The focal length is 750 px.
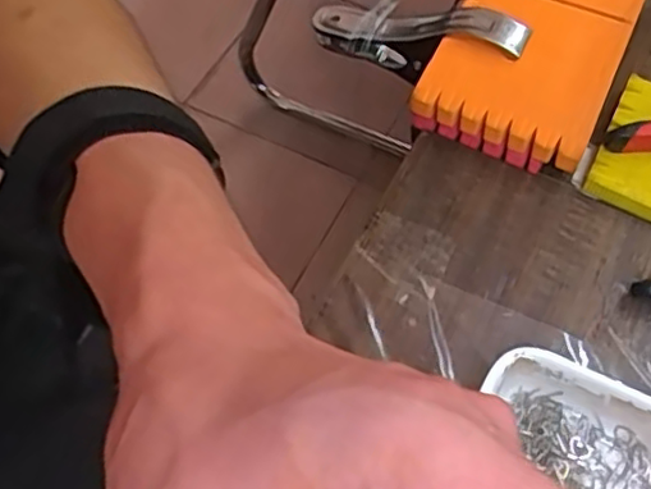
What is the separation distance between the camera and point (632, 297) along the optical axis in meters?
0.305

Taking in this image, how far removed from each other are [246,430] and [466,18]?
0.853 ft

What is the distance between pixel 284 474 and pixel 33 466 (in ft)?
0.936

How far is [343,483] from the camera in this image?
0.136 m

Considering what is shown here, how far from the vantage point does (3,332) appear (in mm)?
389

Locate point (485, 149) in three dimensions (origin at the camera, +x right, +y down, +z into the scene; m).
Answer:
(0.075, -0.045, 0.341)

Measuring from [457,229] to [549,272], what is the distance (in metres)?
0.044

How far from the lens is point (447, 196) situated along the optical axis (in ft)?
1.097

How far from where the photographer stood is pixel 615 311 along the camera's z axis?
305 millimetres

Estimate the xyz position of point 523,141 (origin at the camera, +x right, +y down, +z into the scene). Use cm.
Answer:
(8.9, -4.6, 32.5)

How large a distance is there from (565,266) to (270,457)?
0.208 metres

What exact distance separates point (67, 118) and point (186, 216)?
0.066 m

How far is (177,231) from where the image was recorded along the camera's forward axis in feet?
0.700

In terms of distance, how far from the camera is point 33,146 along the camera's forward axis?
25.9 centimetres

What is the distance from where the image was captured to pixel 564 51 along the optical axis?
1.145 feet

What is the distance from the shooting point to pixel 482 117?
32.7 centimetres

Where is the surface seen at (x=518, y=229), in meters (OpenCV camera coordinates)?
(0.086, -0.006, 0.326)
